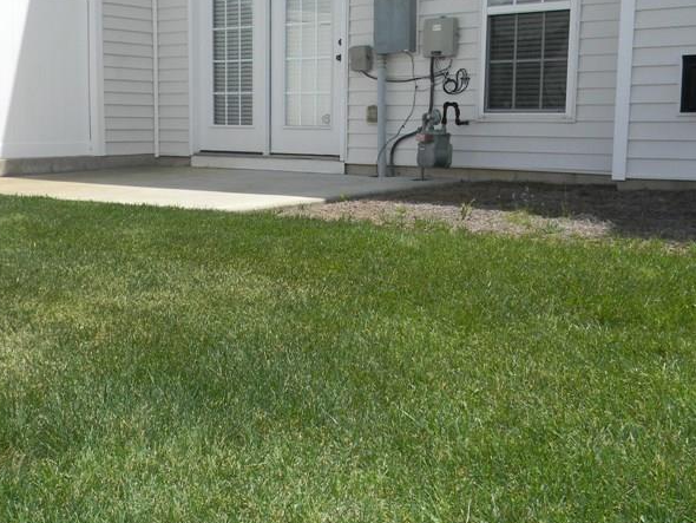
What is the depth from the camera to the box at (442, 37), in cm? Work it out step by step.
Edges: (440, 15), (440, 58)
Real span across the view ≈ 36.4 cm
Span in the image = 58 − 15 = 43 px
Focal length ≈ 980 px
Distance from the camera = focal length × real span / span in the image = 980 × 36.4 / 43 = 829.6 cm
